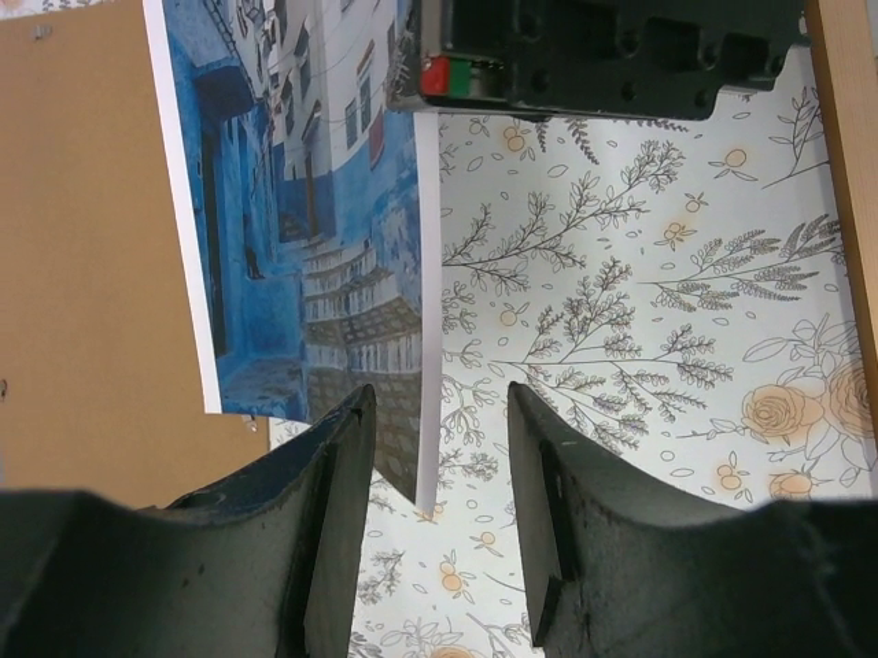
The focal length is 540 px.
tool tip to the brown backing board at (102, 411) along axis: 14.8 cm.
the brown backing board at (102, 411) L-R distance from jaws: 27.6 cm left.
